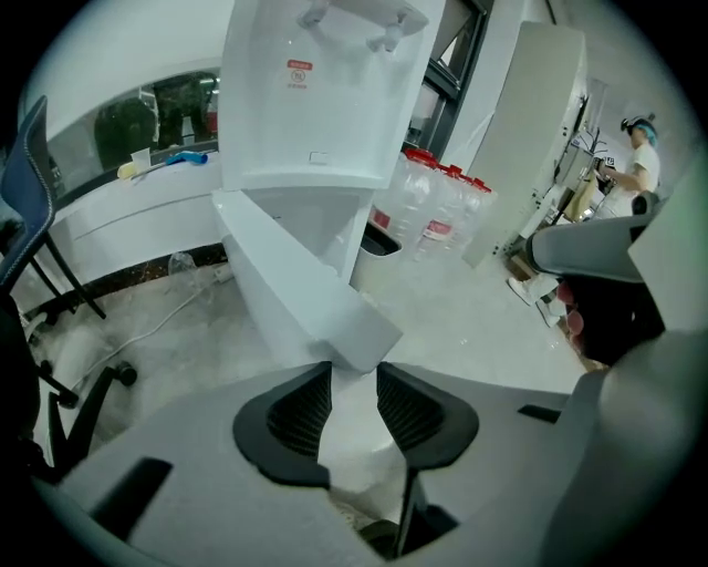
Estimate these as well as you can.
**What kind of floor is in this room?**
The floor is pale and shiny.

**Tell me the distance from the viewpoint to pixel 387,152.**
26.1 centimeters.

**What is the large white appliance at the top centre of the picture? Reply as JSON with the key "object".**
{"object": "water dispenser"}

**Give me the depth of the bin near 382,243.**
64.2 centimeters.

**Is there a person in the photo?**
Yes, someone is standing at the right side of the photo.

